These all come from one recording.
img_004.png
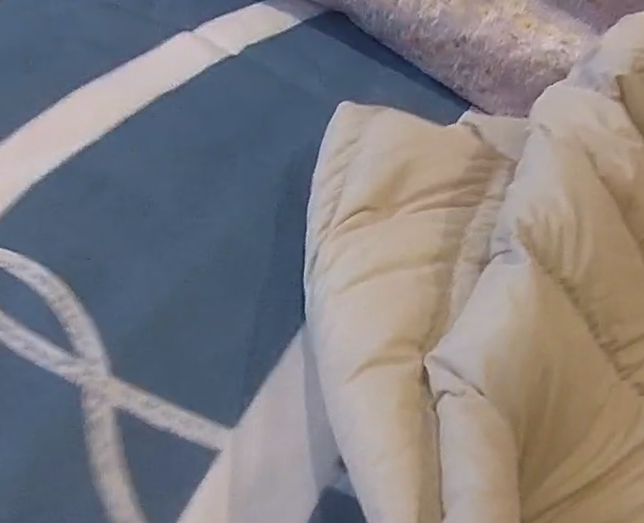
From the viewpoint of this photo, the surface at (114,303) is 16.1 cm away.
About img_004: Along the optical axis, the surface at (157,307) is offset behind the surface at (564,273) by 3.5 cm.
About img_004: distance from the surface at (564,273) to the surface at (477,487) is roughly 6.3 cm
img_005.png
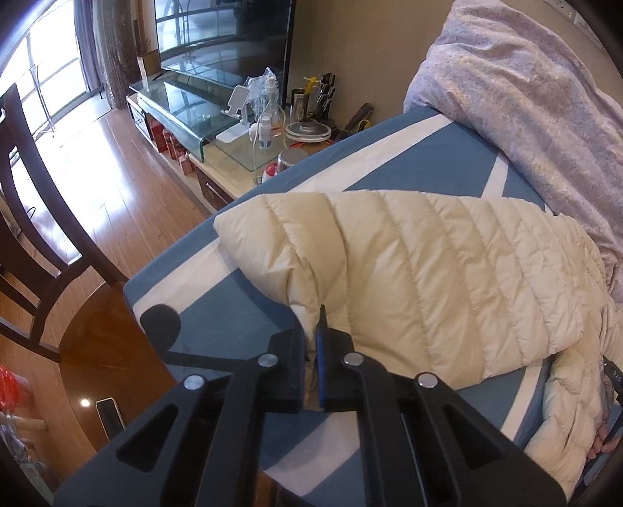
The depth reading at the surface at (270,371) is 7.3 cm.
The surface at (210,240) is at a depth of 15.5 cm.
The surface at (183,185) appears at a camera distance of 122.1 cm.
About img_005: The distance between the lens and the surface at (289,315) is 13.6 cm.
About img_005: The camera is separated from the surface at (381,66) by 49.7 cm.
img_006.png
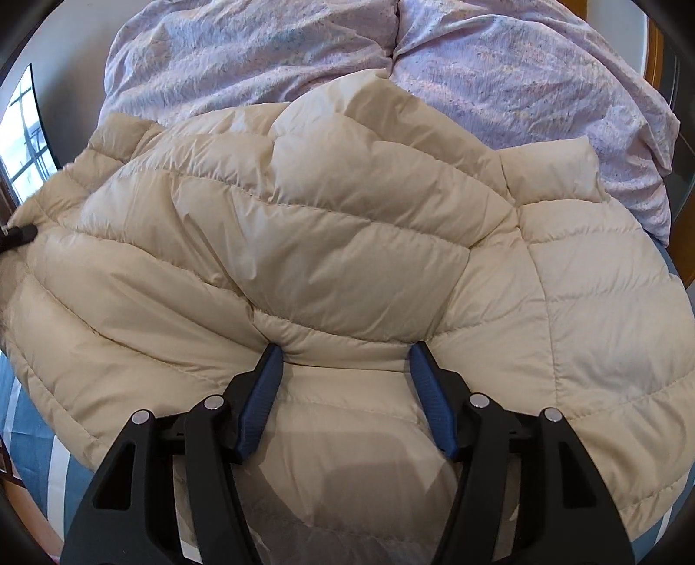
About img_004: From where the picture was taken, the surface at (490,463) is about 9.3 cm away.
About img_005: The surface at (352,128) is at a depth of 67.9 cm.
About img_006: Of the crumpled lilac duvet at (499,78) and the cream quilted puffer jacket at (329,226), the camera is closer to the cream quilted puffer jacket.
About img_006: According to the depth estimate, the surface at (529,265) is 10.6 cm from the camera.
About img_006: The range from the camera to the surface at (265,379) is 8.4 cm.
